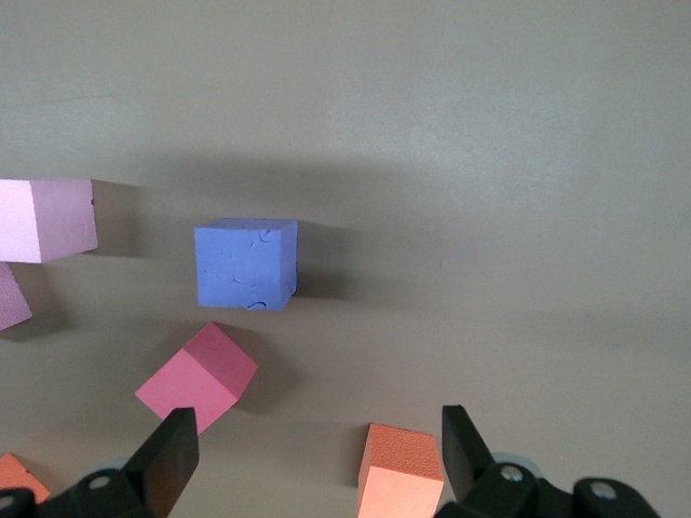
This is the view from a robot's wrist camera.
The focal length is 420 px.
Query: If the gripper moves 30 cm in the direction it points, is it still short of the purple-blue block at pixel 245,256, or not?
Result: No
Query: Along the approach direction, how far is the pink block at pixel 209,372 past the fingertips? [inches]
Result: 6.0 in
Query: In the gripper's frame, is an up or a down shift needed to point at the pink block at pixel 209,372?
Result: Down
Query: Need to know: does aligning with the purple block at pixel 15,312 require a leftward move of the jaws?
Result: Yes
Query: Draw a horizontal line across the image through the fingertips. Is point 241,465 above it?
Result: No
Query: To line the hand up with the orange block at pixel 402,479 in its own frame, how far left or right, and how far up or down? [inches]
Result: Right by 2.2 in, down by 5.1 in
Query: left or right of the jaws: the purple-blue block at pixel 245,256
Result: Left
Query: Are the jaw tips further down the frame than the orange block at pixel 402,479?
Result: No
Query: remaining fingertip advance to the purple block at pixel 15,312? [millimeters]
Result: 204 mm
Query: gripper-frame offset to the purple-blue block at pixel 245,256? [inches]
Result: Left by 2.4 in, up by 1.9 in, forward by 5.4 in
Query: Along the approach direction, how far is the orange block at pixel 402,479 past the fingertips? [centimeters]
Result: 14.8 cm
